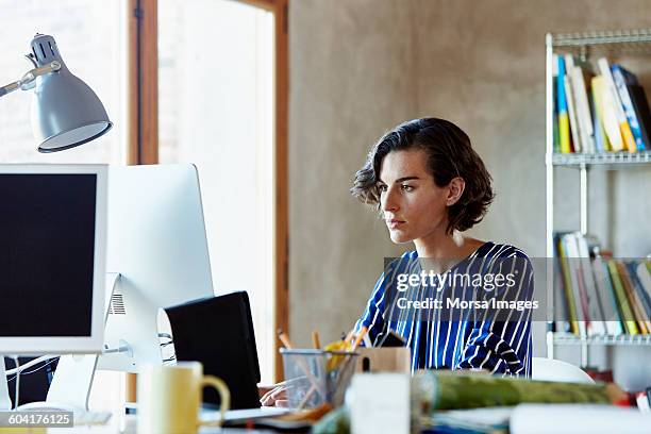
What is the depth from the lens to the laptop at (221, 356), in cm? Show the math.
Edges: (208, 297), (231, 409)
Actual span across the view ≈ 18.8 cm
Span in pixels = √((231 - 208)² + (409 - 297)²) = 114 px
Focal length ≈ 1040 px
Depth = focal length · actual span / span in pixels = 1040 · 18.8 / 114 = 171.5 cm
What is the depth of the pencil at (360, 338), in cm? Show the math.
Edges: (367, 328), (351, 348)
Actual span across the view ≈ 3.7 cm
Span in pixels = √((367 - 351)² + (348 - 328)²) = 26 px
Depth = focal length · actual span / span in pixels = 1040 · 3.7 / 26 = 148.0 cm
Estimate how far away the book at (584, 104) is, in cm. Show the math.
Edges: (576, 65), (589, 153)
Actual span across the view ≈ 30.3 cm
Span in pixels = √((589 - 576)² + (153 - 65)²) = 89 px
Depth = focal length · actual span / span in pixels = 1040 · 30.3 / 89 = 354.1 cm
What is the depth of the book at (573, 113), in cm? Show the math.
Edges: (566, 74), (578, 152)
Actual span across the view ≈ 26.9 cm
Span in pixels = √((578 - 566)² + (152 - 74)²) = 79 px
Depth = focal length · actual span / span in pixels = 1040 · 26.9 / 79 = 354.1 cm
